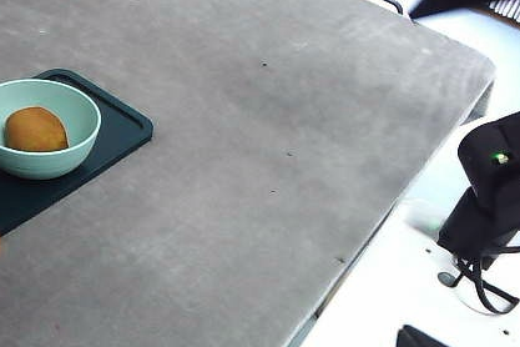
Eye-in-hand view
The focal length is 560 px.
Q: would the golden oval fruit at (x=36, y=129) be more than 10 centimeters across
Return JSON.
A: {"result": false}
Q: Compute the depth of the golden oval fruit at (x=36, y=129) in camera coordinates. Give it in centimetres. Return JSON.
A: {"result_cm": 54.2}
